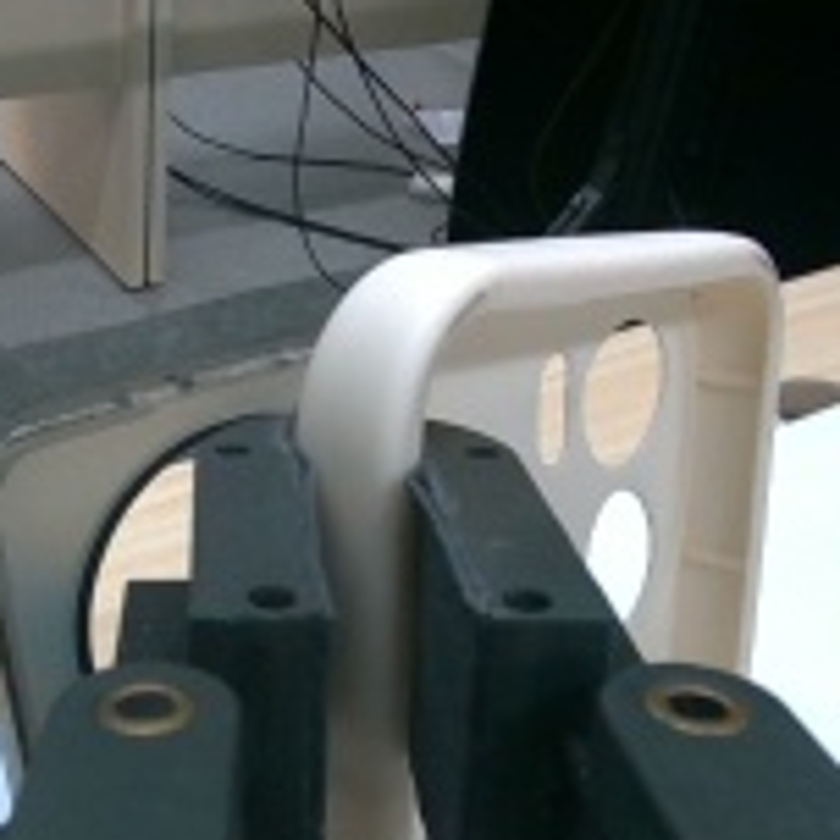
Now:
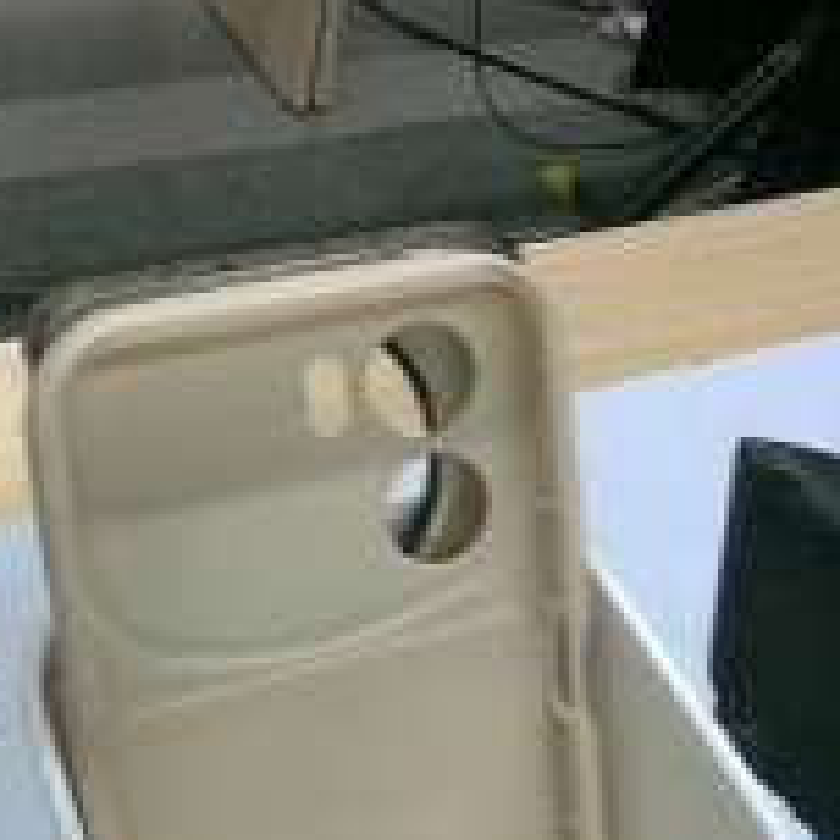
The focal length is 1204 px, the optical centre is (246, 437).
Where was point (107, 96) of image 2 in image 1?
out of view
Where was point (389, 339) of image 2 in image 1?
hidden
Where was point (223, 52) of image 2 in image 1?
[54, 240]
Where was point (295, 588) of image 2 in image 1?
hidden
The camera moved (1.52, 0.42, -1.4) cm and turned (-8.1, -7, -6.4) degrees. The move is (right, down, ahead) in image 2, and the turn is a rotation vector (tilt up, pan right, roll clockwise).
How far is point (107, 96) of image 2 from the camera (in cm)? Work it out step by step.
Same point in image 1: out of view, so can't triangulate
Depth by eye ≈ 183.7 cm
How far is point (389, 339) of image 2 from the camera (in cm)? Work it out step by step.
Same point in image 1: hidden, so can't triangulate
Depth by eye ≈ 18.6 cm
